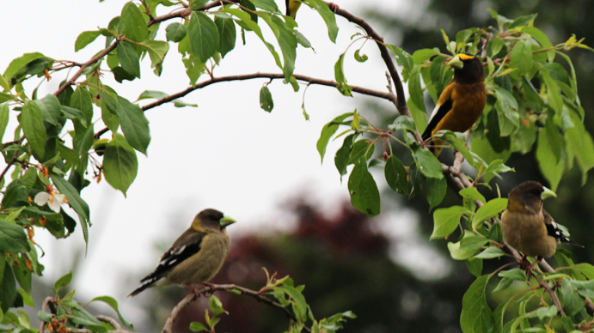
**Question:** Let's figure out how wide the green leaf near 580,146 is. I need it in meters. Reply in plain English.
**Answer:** Looks like 0.039 m.

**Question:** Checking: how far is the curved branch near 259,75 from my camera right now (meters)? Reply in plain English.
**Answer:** 0.979 m, roughly.

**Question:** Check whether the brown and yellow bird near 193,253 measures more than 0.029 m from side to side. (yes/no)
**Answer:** yes

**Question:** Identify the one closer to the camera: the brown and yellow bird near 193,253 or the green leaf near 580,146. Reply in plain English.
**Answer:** Should be the brown and yellow bird.

